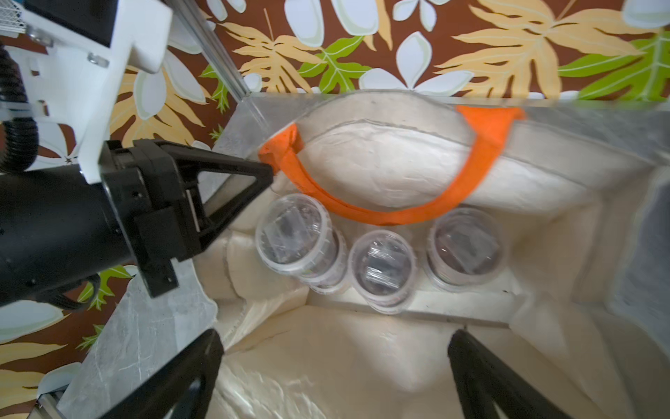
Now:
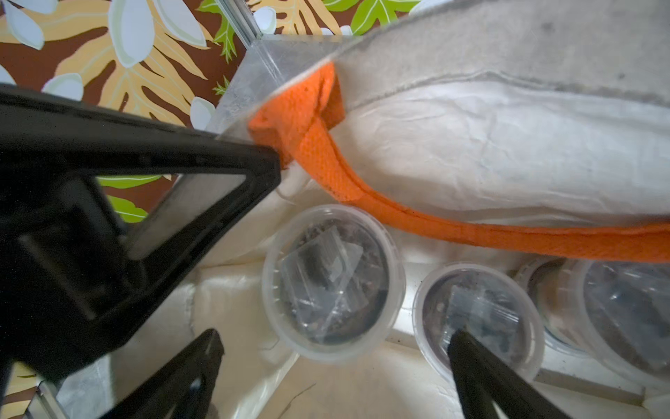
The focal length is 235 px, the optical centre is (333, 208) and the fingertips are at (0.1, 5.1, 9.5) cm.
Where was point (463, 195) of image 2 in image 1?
[379, 190]
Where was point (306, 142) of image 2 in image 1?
[286, 158]
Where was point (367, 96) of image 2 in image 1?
[313, 135]
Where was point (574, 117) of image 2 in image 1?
[398, 137]
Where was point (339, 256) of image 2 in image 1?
[299, 222]
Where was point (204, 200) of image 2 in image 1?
[237, 189]
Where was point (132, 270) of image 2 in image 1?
[206, 219]
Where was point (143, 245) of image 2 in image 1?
[208, 210]
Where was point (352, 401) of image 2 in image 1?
[318, 342]
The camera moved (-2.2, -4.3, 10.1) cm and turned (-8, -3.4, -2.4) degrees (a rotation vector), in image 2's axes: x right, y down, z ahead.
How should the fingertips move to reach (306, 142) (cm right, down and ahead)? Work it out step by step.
In image 1: (286, 158)
Lens distortion: small, but non-square pixels can throw off triangulation
Depth by eye ≈ 9.0 cm
Right of the camera ≈ -1.0 cm
Down from the camera ≈ -2.3 cm
From the fingertips = (right, down, depth) − fingertips = (-1.0, -2.3, 9.0) − (0.1, 5.1, 9.5) = (-1.1, -7.4, -0.5) cm
If I closed now, would that point be between the fingertips? no
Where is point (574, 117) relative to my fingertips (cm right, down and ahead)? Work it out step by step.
In image 1: (398, 137)
Lens distortion: small
Without the rotation = (398, 137) rotated by (8, 3.4, 2.4) degrees = (421, 101)
Disparity in x = 421 − 574 = -153 px
Pixels from centre = 421 − 333 = 88 px
Depth = (focal length × move right − pixels from centre × move ahead) / disparity = (235 × (-2.2) − 88 × 10.1) / (-153) = (-517 − 888.8) / (-153) = -1405.8 / (-153) = 9.2 cm
Right of the camera ≈ 9.5 cm
Down from the camera ≈ -3.3 cm
From the fingertips = (right, down, depth) − fingertips = (9.5, -3.3, 9.2) − (0.1, 5.1, 9.5) = (9.4, -8.4, -0.3) cm
If I closed now, would that point be between the fingertips? no
